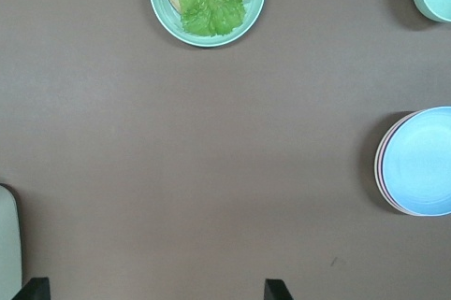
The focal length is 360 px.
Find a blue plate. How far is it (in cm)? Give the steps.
Pixel: (437, 160)
Endpoints: (425, 109), (425, 216)
Size in pixels = 216 − 109 = 107 px
Actual size ≈ 19.5 cm
Depth = focal length × actual size / size in pixels = 360 × 19.5 / 107 = 65.6 cm
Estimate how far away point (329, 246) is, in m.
0.702
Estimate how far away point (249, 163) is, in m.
0.677
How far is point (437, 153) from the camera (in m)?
0.661
